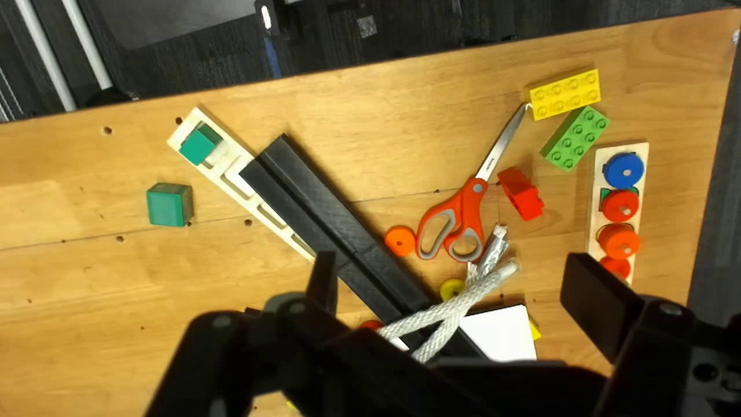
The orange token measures 1.4 inches across.
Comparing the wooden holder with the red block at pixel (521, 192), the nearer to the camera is the red block.
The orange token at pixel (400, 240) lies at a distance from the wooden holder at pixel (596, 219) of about 8.7 inches.
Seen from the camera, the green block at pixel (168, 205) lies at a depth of 18.0 inches.
